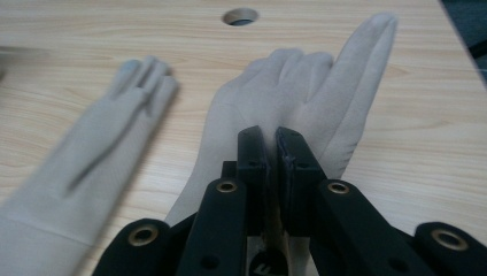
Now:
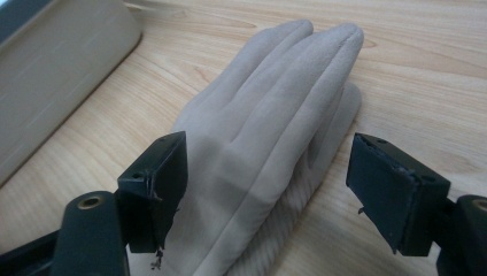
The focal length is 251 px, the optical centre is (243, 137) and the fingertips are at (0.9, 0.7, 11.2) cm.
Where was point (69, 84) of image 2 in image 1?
out of view
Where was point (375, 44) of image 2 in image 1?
[184, 60]
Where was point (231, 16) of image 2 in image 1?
[90, 53]
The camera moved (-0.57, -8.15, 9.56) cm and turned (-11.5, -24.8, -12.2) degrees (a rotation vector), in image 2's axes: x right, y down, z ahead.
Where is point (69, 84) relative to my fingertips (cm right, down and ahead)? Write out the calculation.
In image 1: out of view, so can't triangulate
Depth by eye: about 22.4 cm
Right of the camera: about -15.7 cm
Down from the camera: about -4.8 cm
From the fingertips = (right, down, depth) - fingertips = (-15.7, -4.8, 22.4) - (0.9, 0.7, 11.2) = (-16.6, -5.5, 11.2) cm
Is that point where the fingertips would close? no
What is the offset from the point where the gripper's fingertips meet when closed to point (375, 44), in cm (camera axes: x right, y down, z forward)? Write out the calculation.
In image 1: (184, 60)
Lens distortion: small
With the camera's turn undone = (184, 60) rotated by (11.5, 24.8, 12.2) degrees = (319, -1)
Parallax in x = 319 - 375 = -56 px
Pixels from centre = 319 - 243 = 76 px
Depth = (focal length * move right - pixels from centre * move ahead) / parallax = (251 * (-0.57) - 76 * 9.56) / (-56) = (-143.07 - 726.56) / (-56) = -869.63 / (-56) = 15.5 cm
Right of the camera = (x - centre x) * depth / focal length = (375 - 243) * 15.5 / 251 = 8.2 cm
Down from the camera = (y - centre y) * depth / focal length = (44 - 137) * 15.5 / 251 = -5.7 cm
From the fingertips = (right, down, depth) - fingertips = (8.2, -5.7, 15.5) - (0.9, 0.7, 11.2) = (7.3, -6.4, 4.3) cm
Is that point where the fingertips would close? no
